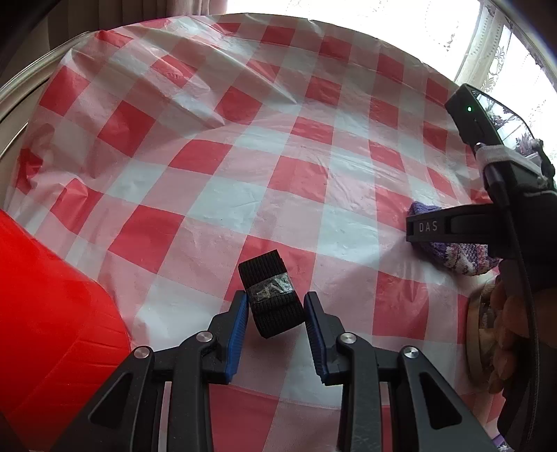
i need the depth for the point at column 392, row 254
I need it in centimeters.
17.5

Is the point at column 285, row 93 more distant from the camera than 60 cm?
No

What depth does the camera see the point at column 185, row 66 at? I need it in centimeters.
20.2

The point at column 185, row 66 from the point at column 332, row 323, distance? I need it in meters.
0.330

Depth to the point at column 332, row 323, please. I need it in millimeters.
86

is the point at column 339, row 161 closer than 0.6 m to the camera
Yes

